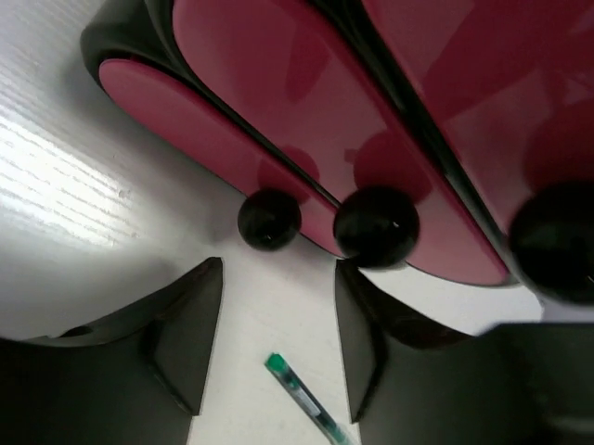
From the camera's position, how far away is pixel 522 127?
78 millimetres

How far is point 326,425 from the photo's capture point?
25.7 cm

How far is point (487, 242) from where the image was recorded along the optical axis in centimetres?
13.6

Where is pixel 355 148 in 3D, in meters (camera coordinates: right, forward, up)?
(0.020, 0.111, 0.023)

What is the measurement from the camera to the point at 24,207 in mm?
137

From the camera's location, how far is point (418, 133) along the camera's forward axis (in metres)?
0.096

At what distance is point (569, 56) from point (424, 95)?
1.04 inches

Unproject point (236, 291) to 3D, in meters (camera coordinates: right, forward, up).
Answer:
(-0.030, 0.205, -0.037)

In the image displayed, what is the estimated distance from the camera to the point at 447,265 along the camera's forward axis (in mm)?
170

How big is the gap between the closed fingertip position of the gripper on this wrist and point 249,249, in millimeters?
63

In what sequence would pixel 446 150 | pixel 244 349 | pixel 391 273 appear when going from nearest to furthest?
pixel 446 150 < pixel 244 349 < pixel 391 273

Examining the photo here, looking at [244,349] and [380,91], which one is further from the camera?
[244,349]

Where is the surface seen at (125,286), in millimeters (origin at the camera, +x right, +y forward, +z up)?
(-74, 164, -28)

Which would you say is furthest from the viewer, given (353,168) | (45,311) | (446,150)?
(45,311)

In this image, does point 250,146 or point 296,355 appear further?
point 296,355

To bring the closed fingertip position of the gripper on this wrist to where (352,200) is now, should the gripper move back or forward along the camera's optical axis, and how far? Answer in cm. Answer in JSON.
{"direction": "back", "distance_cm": 2.1}

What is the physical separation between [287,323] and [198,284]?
132 millimetres

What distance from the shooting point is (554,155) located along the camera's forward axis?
0.081 meters

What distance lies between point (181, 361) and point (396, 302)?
0.193ft

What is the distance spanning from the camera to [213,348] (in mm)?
197

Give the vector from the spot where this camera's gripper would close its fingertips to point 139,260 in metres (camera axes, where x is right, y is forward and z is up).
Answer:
(-0.064, 0.018, 0.001)

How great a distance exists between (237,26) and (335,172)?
0.200 feet

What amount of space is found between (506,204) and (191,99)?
0.335 feet

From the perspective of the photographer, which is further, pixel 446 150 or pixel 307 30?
pixel 446 150

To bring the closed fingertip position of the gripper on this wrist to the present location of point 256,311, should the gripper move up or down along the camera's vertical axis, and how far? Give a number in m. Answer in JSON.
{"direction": "down", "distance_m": 0.034}

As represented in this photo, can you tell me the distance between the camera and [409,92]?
8.3cm

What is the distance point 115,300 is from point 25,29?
0.112 m
